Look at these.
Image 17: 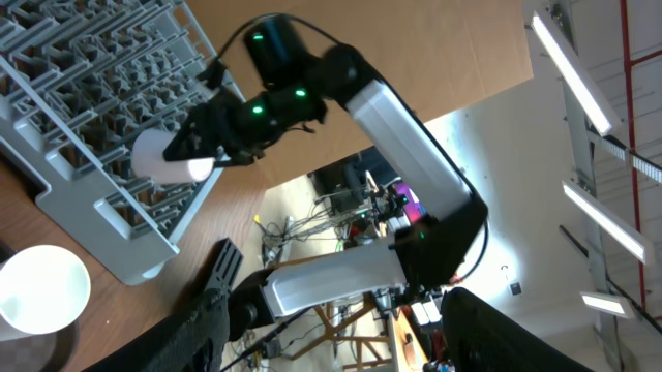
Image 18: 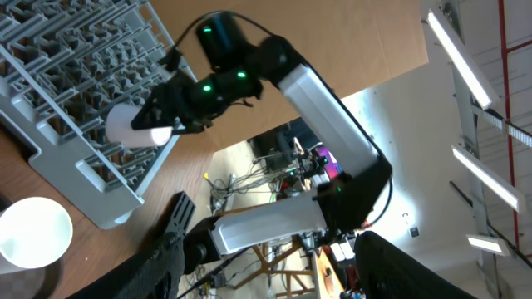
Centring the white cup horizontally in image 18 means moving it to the right.
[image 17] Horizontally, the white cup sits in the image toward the left.
